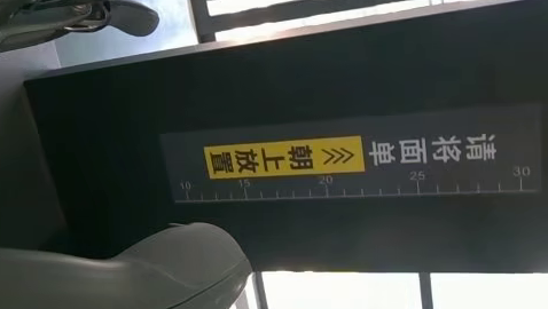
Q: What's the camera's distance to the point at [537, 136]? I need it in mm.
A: Roughly 225 mm.
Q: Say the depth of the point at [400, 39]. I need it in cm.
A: Maybe 21.6 cm.
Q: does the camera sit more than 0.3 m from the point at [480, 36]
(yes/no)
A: no
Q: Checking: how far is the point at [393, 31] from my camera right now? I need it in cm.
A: That's 21.5 cm.
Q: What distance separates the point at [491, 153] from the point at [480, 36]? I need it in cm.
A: Around 5.3 cm.
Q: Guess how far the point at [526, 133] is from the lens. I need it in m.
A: Approximately 0.225 m.
